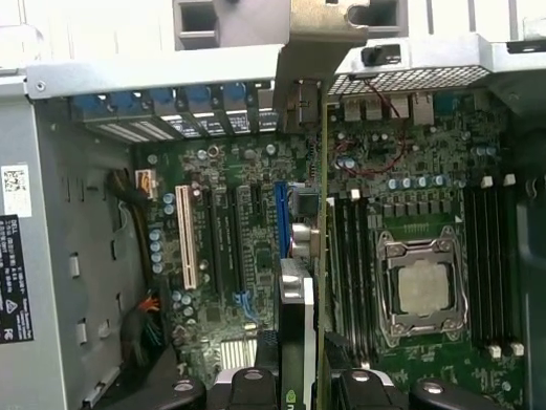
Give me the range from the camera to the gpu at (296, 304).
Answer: 12.8 cm.
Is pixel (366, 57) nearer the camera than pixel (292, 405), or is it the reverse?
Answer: Pixel (292, 405).
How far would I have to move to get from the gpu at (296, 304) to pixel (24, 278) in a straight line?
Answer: 15.3 cm.
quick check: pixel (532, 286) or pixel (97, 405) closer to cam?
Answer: Pixel (97, 405).
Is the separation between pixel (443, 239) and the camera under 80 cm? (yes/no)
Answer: Yes.
